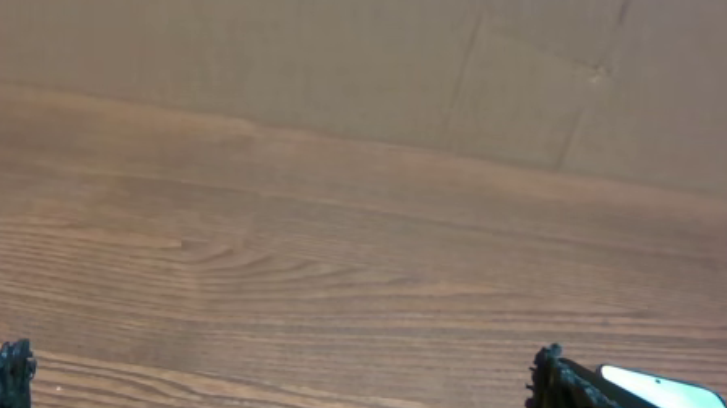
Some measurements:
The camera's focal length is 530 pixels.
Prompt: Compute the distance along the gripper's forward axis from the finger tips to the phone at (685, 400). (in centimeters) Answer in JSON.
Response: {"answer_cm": 16}

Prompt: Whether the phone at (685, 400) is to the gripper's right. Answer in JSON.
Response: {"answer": true}

